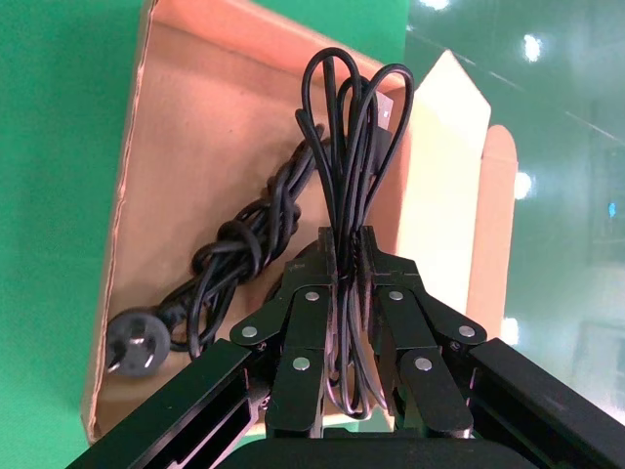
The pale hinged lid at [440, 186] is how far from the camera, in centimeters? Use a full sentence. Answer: The pale hinged lid at [440, 186] is at a depth of 39.6 cm.
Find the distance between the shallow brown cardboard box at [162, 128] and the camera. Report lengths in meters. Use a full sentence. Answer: Relative to the camera, the shallow brown cardboard box at [162, 128] sits at a depth of 0.256 m.
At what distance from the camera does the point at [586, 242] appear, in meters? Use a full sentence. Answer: From the viewpoint of this photo, the point at [586, 242] is 0.569 m away.
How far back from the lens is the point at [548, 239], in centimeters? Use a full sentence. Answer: Measured from the camera, the point at [548, 239] is 51.1 cm away.
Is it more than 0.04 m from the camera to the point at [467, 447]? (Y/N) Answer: Y
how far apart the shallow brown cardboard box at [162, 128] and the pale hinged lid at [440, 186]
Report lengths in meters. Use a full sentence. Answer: The 3D distance between the shallow brown cardboard box at [162, 128] and the pale hinged lid at [440, 186] comes to 0.252 m.
